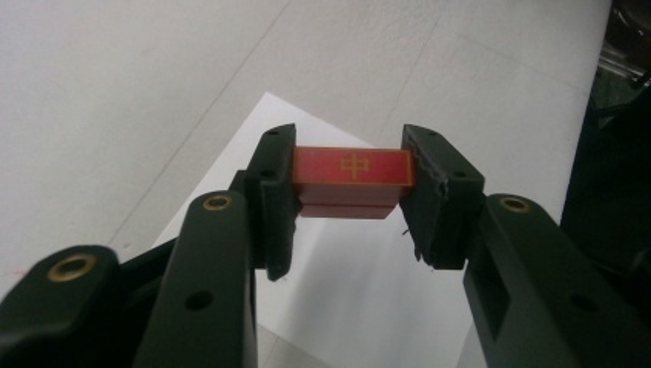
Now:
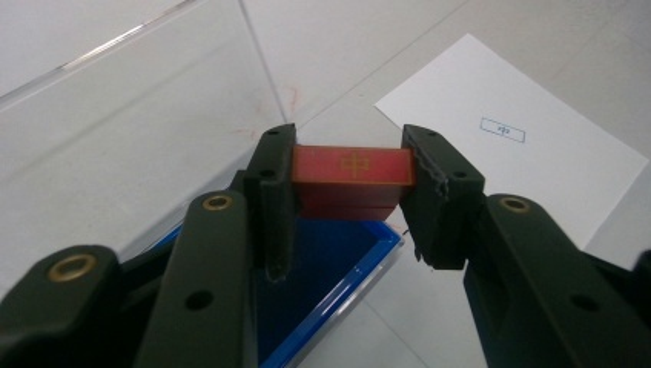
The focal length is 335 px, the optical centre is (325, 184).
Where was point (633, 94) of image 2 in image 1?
[481, 116]
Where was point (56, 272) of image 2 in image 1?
on the gripper
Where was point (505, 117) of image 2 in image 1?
hidden
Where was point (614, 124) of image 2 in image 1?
hidden
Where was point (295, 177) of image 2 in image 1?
on the gripper
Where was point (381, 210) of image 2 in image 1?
on the gripper
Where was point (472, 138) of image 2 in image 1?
hidden
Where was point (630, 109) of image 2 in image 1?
[480, 140]
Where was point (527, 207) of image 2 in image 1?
on the gripper
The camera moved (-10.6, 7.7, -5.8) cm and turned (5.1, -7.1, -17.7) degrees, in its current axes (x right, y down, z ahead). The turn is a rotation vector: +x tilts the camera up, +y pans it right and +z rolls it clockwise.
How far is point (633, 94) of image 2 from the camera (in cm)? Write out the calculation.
Same point in image 1: (481, 116)
Lens distortion: small
With the camera's turn undone = (481, 116) rotated by (-5.1, 7.1, 17.7) degrees = (543, 203)
Parallax in y = 203 − 94 = 109 px
Pixels from centre = 203 − 184 = 19 px
Depth = (focal length × move down − pixels from centre × move ahead) ÷ parallax = (335 × 7.7 − 19 × (-5.8)) ÷ 109 = (2579.5 − (-110.2)) ÷ 109 = 2689.7 ÷ 109 = 24.7 cm
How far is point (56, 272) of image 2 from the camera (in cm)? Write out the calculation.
Same point in image 1: it moves with the camera, so can't triangulate
Depth by eye ≈ 5.7 cm
